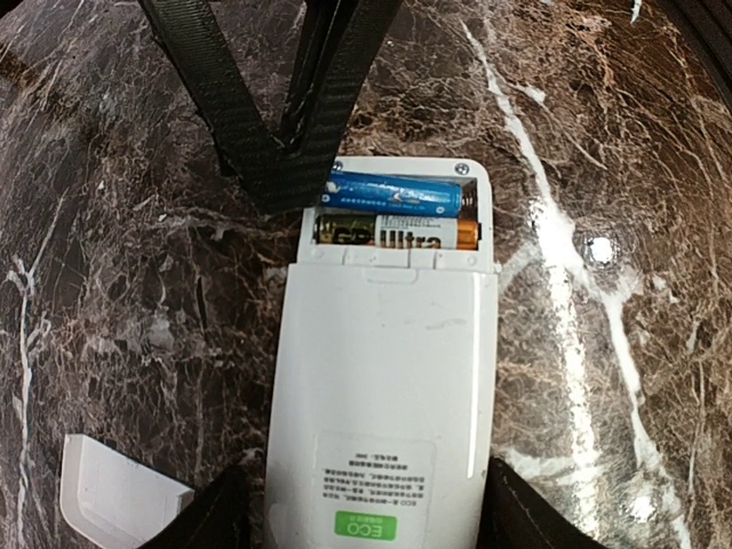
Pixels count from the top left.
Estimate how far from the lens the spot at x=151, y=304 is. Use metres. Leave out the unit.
0.125
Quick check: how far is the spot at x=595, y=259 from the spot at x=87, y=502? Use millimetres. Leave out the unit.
198
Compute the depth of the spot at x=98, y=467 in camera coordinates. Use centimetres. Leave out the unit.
11.1
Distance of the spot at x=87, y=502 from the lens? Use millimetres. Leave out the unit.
107
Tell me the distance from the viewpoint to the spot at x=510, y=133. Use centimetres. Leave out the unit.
12.0
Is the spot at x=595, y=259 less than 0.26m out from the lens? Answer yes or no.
Yes.
